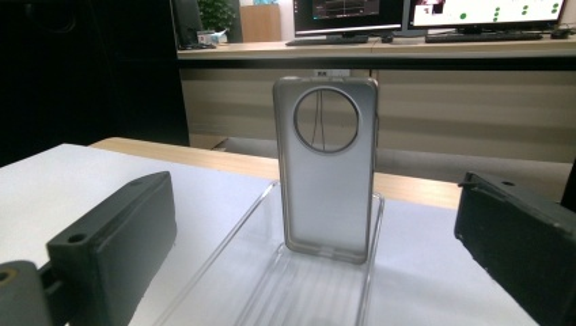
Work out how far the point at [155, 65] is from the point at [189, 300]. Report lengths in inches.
Roughly 50.8 in.
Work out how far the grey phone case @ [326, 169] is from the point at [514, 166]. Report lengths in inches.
Roughly 70.0 in.
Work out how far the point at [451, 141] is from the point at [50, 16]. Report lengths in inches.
Roughly 69.7 in.
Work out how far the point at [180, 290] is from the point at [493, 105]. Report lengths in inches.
Roughly 55.9 in.
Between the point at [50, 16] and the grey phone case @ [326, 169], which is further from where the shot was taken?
The point at [50, 16].
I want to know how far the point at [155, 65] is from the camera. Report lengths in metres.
Roughly 1.302 m.
